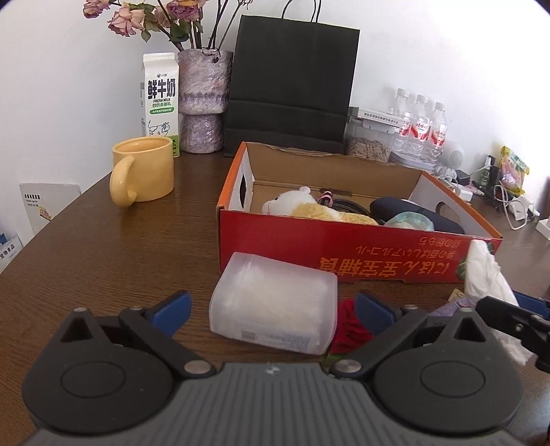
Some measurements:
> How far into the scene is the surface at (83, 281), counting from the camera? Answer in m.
0.196 meters
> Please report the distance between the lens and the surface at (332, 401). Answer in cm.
4.6 centimeters
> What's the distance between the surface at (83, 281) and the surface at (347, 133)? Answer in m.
0.562 meters
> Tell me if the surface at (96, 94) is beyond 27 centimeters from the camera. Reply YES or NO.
YES
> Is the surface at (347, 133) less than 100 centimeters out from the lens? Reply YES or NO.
YES
